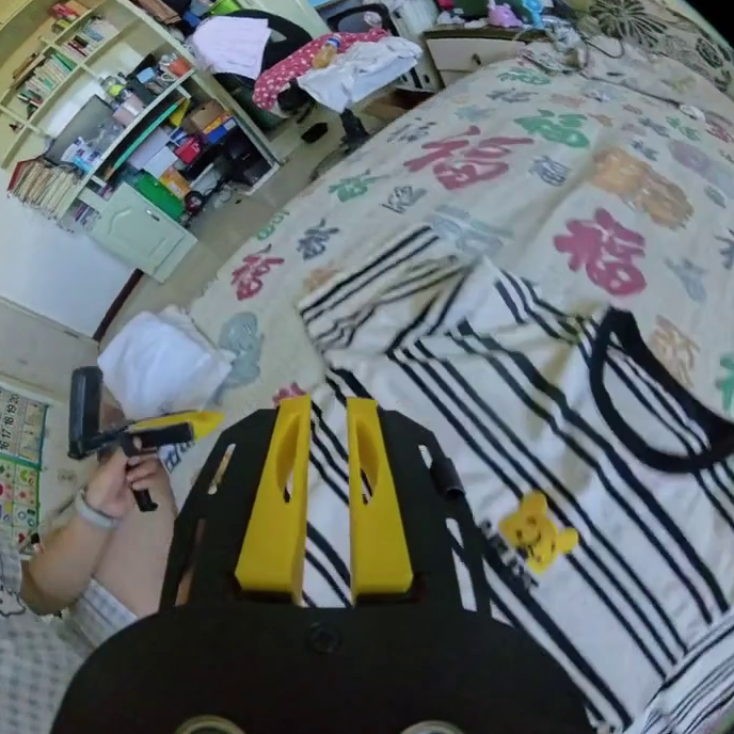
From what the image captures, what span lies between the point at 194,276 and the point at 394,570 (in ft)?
6.10

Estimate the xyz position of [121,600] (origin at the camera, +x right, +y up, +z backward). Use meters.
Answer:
(-0.344, -0.322, -0.242)

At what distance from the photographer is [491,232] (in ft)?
1.11

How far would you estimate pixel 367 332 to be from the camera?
34.4 cm

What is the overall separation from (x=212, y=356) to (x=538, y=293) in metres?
0.43

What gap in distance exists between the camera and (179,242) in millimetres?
1611

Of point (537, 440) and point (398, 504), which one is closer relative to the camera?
point (398, 504)

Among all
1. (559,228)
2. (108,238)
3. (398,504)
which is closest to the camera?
(398,504)

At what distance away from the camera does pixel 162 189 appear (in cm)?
145.3

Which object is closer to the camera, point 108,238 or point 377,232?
point 377,232

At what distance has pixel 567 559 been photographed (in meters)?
0.18

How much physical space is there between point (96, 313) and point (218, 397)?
8.089 feet

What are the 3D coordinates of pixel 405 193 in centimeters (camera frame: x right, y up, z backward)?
(6.5, 26.6, -42.6)

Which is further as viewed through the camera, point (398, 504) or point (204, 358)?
point (204, 358)

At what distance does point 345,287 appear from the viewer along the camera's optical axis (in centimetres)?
38.6

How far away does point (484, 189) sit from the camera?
1.226 feet

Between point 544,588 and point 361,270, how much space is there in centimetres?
39.8

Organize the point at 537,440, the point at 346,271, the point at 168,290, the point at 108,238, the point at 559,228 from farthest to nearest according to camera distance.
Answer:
the point at 168,290 → the point at 108,238 → the point at 346,271 → the point at 559,228 → the point at 537,440

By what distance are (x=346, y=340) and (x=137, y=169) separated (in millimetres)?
2037

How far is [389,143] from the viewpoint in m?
0.53

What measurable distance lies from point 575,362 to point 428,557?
262 mm

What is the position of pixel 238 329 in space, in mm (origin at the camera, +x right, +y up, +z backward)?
(-200, 64, -443)

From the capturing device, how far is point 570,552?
18.4 centimetres
